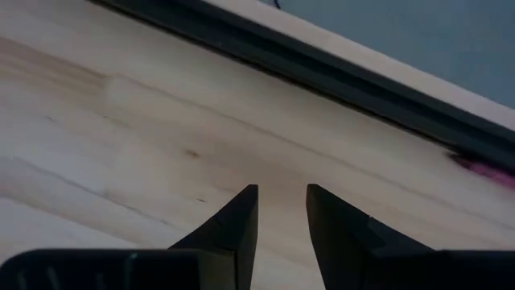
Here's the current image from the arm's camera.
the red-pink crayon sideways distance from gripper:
right: 5.2 inches
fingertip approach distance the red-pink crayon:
2.3 inches
